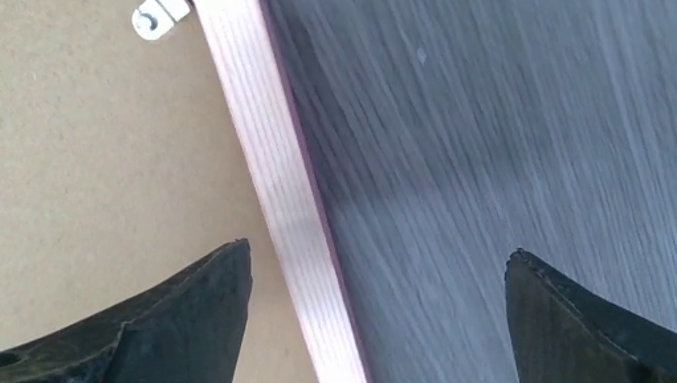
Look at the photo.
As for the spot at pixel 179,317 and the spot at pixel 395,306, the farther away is the spot at pixel 395,306.
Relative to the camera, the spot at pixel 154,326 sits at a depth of nine centimetres.
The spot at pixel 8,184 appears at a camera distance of eighteen centimetres.
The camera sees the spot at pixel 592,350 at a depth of eight centimetres.
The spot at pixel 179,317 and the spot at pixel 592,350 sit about seven centimetres from each other.
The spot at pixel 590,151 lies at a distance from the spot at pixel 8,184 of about eighteen centimetres.
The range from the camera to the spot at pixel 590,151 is eighteen centimetres.
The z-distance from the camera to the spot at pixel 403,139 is eighteen centimetres.
